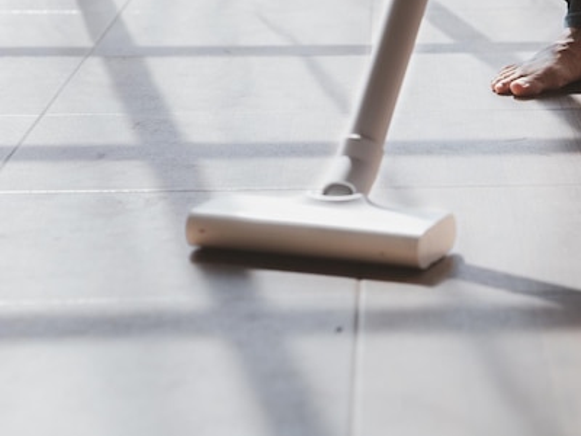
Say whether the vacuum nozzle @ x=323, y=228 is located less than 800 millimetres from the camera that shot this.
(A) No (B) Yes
(A)

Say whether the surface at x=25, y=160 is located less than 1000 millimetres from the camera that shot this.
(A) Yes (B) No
(B)

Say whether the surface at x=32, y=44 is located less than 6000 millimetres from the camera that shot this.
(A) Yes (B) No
(A)

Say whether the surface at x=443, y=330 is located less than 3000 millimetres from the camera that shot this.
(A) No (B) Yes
(B)

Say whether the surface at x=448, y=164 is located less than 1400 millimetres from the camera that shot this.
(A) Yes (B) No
(B)

